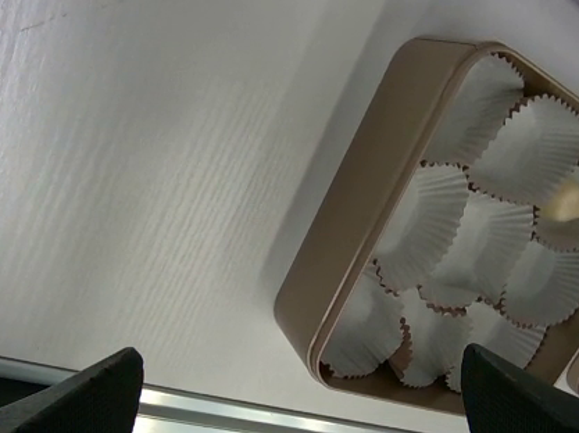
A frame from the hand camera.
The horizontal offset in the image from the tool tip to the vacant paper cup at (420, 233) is 2.7 in right.
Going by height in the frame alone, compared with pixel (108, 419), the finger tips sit higher.
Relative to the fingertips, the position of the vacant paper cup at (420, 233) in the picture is higher.
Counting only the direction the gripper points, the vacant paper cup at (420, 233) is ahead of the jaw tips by 5.5 in.
